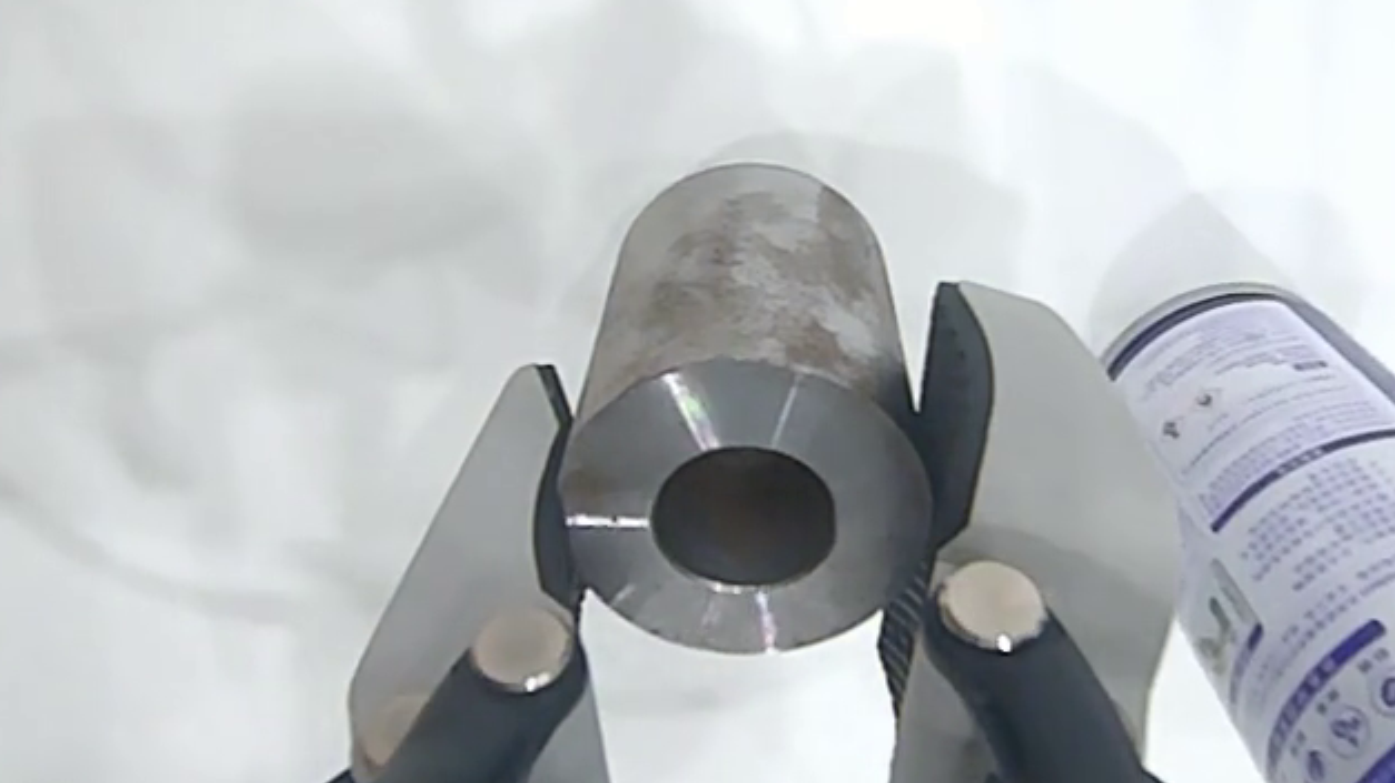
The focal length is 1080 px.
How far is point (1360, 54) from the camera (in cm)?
15.2
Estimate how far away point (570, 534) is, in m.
0.11
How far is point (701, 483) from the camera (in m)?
0.11
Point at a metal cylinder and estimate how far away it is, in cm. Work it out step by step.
Position in the image: (746, 494)
Endpoints: (567, 441), (907, 379)
Size in the image = √((907 - 567)² + (441 - 379)²) = 346 px
Actual size ≈ 3.3 cm
Depth = focal length × actual size / size in the image = 1080 × 3.3 / 346 = 10.3 cm
